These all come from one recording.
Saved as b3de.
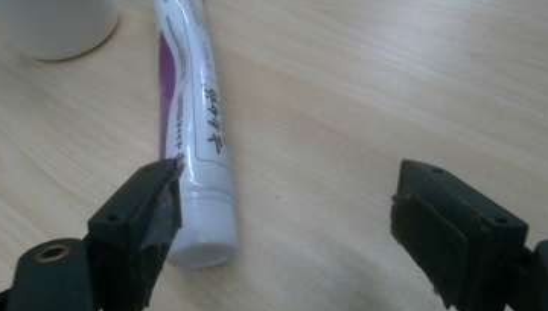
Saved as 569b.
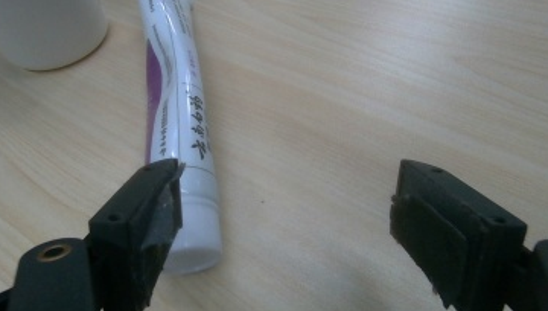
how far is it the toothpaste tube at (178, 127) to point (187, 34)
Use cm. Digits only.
6.7

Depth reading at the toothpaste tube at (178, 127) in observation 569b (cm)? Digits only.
13.2

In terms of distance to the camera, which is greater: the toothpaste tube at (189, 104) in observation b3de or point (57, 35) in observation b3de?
point (57, 35) in observation b3de

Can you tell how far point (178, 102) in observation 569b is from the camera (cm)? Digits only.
14.1

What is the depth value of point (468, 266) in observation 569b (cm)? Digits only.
6.8

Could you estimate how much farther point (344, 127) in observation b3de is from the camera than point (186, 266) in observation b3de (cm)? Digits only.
4.9

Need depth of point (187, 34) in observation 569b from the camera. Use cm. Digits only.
17.3

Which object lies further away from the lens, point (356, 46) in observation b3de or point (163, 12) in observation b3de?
point (356, 46) in observation b3de

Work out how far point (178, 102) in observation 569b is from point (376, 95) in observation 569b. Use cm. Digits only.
10.4

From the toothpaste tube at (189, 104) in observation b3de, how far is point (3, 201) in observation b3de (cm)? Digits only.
10.3

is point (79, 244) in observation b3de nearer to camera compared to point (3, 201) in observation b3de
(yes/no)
Yes.

